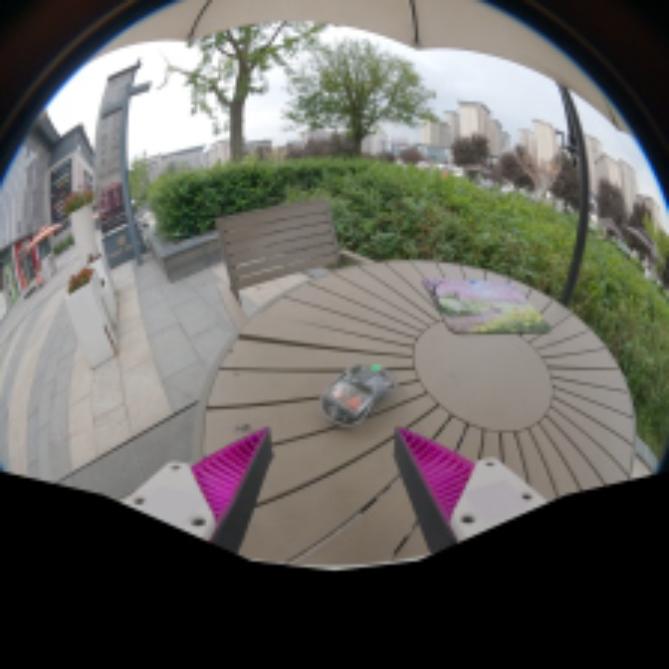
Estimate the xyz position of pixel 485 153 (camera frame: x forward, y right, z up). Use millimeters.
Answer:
(4013, 3382, 4042)

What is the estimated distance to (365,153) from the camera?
5.408 metres

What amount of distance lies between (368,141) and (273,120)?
2.466 meters

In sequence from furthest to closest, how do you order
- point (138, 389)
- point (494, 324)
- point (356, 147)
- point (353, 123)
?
point (356, 147)
point (353, 123)
point (138, 389)
point (494, 324)

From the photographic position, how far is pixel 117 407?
1174mm

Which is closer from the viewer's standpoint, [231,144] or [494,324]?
[494,324]

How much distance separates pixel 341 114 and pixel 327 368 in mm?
6522

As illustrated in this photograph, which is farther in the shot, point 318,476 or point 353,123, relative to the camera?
point 353,123

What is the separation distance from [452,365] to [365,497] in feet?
0.753

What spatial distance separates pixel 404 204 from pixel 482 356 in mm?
2061

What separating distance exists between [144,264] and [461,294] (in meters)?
4.530

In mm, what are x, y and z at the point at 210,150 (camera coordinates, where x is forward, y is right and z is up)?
(3879, -2550, 3748)

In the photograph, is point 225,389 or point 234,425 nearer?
point 234,425

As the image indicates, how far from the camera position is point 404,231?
82.96 inches

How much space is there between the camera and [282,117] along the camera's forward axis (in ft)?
13.648

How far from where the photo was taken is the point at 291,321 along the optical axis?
1.506 feet

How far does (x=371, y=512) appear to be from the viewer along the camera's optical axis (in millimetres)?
199

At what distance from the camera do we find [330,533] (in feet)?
0.608

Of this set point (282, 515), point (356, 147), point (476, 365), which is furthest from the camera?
point (356, 147)

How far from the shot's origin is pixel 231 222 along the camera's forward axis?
0.901 meters

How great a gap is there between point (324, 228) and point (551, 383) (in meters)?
1.025

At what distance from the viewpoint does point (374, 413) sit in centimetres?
29.8

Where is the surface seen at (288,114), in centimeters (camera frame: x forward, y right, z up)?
(415.1, -103.5, 484.5)
